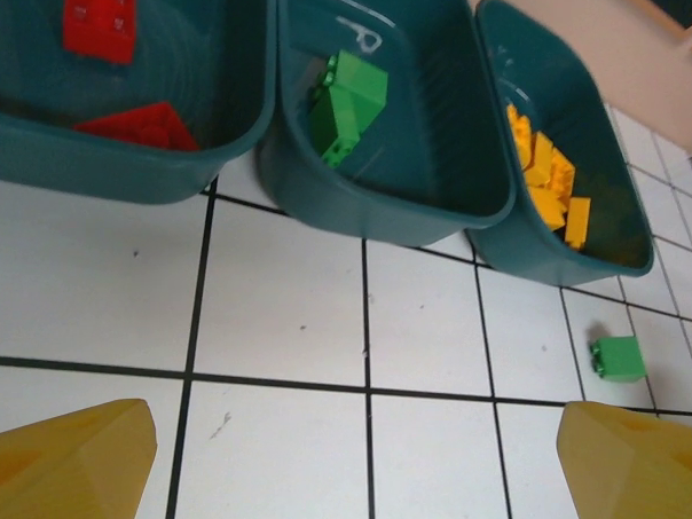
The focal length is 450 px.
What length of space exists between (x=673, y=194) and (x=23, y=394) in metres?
0.720

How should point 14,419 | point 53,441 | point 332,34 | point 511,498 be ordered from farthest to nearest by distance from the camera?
point 332,34 > point 511,498 > point 14,419 > point 53,441

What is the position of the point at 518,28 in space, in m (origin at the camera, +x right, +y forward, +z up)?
(0.155, 0.403, 0.209)

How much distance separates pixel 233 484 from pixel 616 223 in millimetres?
362

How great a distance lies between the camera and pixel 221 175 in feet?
0.856

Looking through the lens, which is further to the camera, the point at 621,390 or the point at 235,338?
the point at 621,390

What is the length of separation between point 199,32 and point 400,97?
16.0 cm

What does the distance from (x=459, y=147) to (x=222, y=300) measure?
8.13 inches

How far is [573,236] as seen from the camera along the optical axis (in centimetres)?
38.4

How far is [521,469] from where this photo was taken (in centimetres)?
29.2

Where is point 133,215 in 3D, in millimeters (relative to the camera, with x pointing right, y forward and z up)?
(-107, 227, 22)

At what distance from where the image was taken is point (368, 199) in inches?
8.80

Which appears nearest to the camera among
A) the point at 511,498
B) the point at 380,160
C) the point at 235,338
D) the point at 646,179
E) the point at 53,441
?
the point at 53,441

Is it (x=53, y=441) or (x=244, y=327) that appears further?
(x=244, y=327)

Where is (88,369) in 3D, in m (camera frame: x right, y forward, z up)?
(-0.110, 0.194, -0.047)

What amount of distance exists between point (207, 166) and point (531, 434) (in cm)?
27.1

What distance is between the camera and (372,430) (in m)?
0.250

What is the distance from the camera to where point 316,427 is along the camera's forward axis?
23.4 cm

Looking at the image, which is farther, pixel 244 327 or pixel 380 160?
pixel 380 160

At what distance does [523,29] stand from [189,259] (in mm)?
362

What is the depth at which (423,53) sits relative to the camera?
0.387 meters

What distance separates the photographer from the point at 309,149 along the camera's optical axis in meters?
0.214

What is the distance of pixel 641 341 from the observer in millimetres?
422
